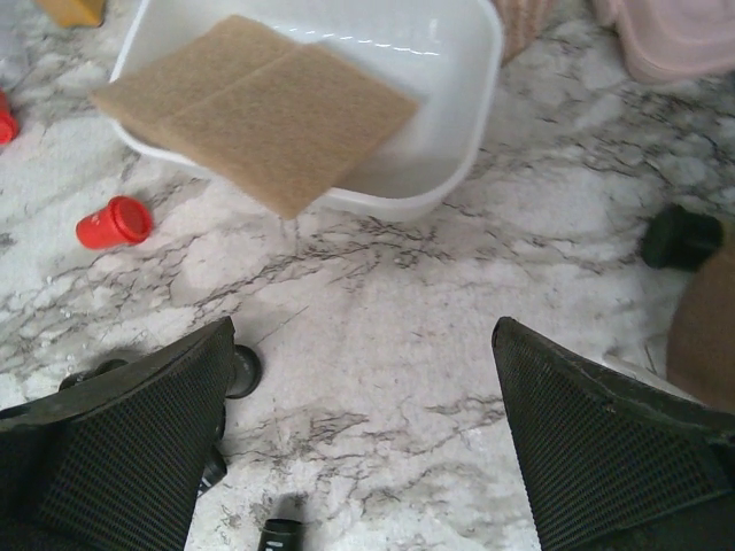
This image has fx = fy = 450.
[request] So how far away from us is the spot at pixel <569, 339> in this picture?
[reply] around 0.299 m
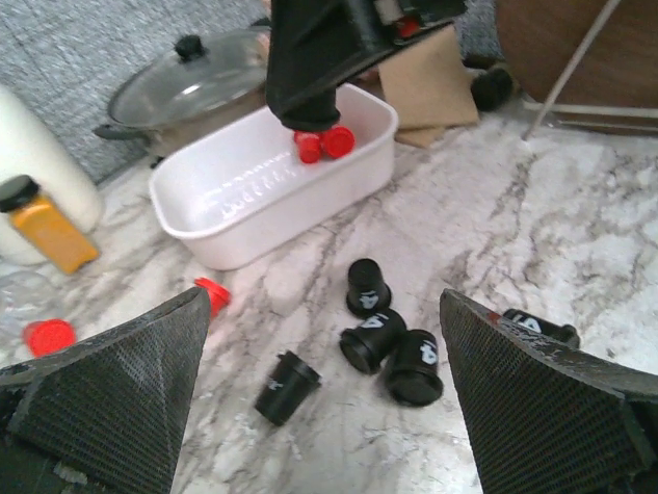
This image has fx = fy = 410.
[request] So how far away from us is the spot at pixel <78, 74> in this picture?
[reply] around 0.568 m
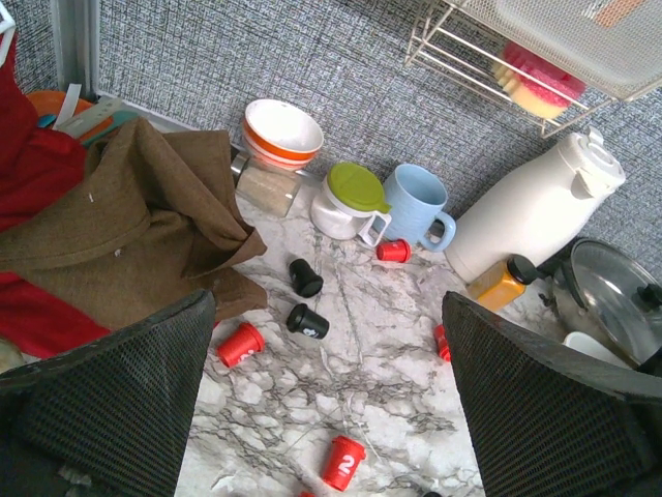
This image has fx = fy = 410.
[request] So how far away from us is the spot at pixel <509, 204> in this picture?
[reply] around 0.563 m
